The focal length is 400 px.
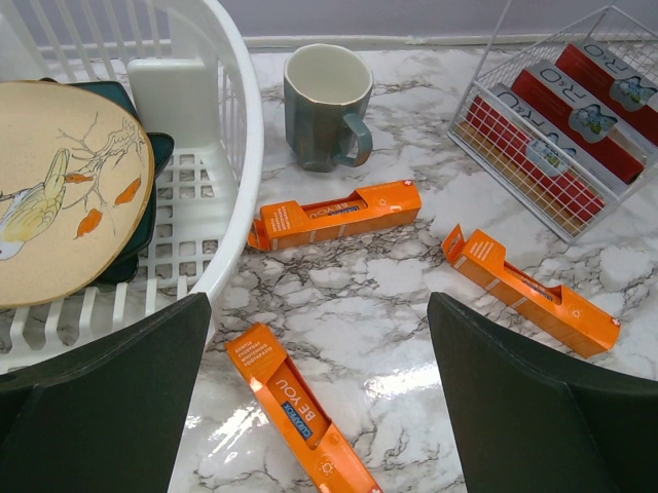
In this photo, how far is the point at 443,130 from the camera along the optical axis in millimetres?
511

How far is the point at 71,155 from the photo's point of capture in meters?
0.341

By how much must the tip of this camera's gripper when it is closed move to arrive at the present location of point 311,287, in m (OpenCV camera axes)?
(-0.014, 0.016, 0.241)

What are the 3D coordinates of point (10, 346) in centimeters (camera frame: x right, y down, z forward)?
(-26.0, 7.7, 32.3)

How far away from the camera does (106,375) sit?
0.273ft

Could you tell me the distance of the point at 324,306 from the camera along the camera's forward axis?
0.382m

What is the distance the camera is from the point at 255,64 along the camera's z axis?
1.730 feet

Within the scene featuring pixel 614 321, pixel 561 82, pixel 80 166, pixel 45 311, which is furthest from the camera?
pixel 561 82

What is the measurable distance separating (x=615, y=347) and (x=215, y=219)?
42.1 cm

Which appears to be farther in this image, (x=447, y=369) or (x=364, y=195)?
(x=364, y=195)

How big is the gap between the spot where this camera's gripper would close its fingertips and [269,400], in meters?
0.189

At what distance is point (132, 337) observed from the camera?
0.327ft

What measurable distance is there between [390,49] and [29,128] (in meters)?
0.461

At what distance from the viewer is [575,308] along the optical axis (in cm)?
37.3

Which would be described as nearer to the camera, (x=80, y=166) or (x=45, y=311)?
(x=45, y=311)

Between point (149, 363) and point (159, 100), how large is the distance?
35.3 cm

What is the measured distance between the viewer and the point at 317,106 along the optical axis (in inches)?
13.98

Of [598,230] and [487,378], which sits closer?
[487,378]

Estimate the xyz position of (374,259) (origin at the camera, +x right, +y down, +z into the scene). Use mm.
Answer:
(44, 8, 412)

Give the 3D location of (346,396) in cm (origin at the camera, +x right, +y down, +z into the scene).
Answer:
(1.3, 12.6, 34.7)

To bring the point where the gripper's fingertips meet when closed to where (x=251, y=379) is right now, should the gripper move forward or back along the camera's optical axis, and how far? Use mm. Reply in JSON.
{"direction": "forward", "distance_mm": 162}

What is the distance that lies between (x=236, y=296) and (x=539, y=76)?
0.457 meters

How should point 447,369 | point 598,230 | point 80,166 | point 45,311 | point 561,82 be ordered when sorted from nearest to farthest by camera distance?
point 447,369 < point 45,311 < point 80,166 < point 598,230 < point 561,82

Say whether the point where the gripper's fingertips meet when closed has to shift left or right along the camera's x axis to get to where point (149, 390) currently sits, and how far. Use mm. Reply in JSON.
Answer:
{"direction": "left", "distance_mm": 40}

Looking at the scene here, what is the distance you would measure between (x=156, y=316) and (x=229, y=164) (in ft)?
1.073

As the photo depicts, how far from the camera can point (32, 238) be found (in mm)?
312

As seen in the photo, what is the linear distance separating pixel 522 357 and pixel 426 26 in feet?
2.088
